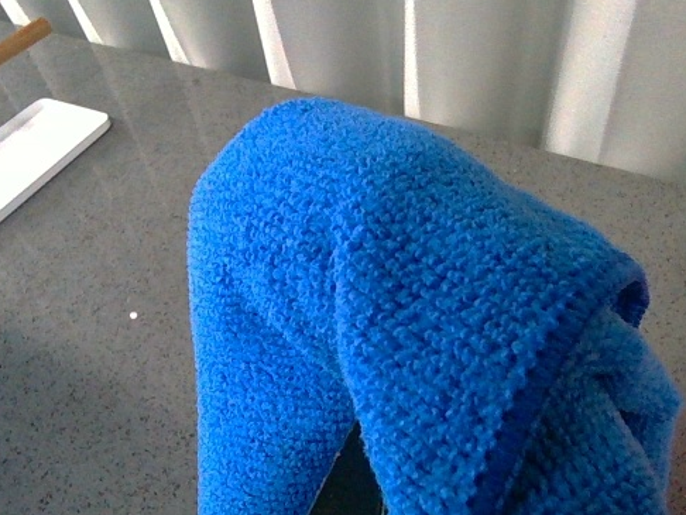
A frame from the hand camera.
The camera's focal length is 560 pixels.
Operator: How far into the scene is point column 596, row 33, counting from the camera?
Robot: Approximately 0.399 m
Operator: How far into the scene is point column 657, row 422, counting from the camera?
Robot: Approximately 0.086 m
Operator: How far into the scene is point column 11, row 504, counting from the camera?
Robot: Approximately 0.333 m
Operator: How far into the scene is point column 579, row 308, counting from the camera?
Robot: Approximately 0.065 m
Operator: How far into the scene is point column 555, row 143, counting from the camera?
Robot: Approximately 0.490 m
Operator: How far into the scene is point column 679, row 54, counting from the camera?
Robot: Approximately 0.387 m
